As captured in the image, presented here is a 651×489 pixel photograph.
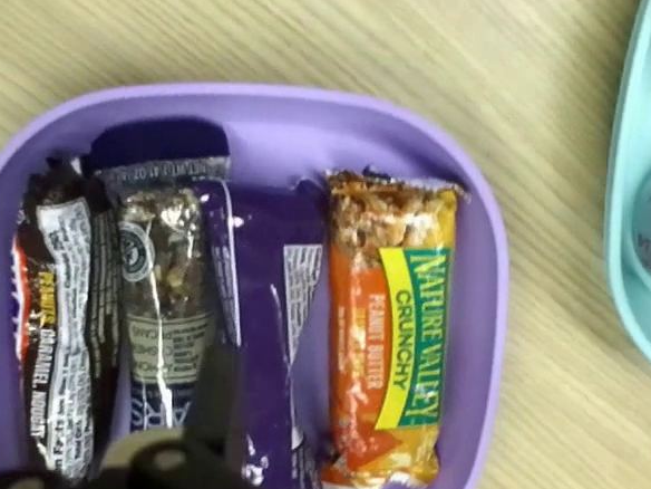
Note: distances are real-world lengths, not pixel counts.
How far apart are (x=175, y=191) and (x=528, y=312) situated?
14.2cm

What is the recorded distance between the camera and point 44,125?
25.6 centimetres

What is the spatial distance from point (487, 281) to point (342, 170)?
0.064 m

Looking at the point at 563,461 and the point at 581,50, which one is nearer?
the point at 581,50

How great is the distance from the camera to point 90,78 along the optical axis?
0.283 m

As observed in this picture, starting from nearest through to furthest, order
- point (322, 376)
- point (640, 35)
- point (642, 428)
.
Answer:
point (640, 35) → point (322, 376) → point (642, 428)

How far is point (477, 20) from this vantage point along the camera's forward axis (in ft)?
0.939

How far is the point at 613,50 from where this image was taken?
292 millimetres

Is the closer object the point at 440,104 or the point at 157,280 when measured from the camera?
the point at 157,280

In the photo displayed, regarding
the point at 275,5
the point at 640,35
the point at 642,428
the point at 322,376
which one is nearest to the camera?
the point at 640,35

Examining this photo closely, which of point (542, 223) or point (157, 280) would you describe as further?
point (542, 223)

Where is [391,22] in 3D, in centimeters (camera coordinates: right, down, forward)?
(2.3, -7.6, 28.5)

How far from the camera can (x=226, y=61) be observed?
0.933ft

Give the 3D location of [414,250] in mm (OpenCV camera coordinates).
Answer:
(30, 2, 275)

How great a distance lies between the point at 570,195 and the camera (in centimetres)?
30.4

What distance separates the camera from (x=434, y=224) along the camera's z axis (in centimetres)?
27.5

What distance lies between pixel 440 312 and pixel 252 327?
0.066 meters

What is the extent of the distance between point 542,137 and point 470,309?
6.7cm

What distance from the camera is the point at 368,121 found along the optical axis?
0.271 metres

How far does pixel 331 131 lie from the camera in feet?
0.944

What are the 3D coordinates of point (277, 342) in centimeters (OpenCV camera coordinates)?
(-1.7, 3.4, 28.3)

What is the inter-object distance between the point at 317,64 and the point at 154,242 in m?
0.084

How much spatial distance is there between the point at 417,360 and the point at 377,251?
0.138 feet
